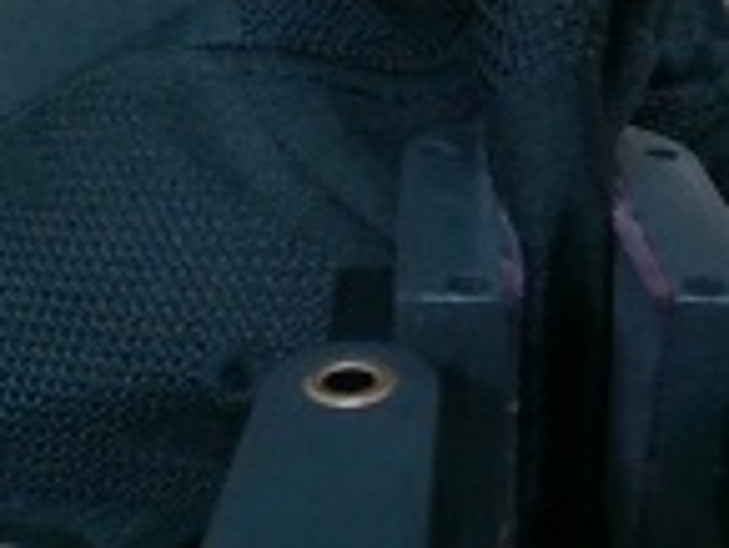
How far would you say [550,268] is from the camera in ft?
0.292

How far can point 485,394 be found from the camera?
0.259ft

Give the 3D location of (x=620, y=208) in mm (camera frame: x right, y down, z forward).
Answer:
(21, -5, 89)

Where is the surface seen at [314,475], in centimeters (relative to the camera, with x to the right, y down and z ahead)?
(-0.3, 1.1, 6.4)

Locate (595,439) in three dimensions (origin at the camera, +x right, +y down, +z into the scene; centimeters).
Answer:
(1.9, 1.3, 8.9)

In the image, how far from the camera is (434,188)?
0.304ft

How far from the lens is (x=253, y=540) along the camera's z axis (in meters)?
0.060

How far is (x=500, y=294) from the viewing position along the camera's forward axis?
0.077 meters

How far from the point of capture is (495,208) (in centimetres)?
9.0

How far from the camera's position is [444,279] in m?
0.079

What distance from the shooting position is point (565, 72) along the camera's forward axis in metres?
0.091

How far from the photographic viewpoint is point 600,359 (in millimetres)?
88
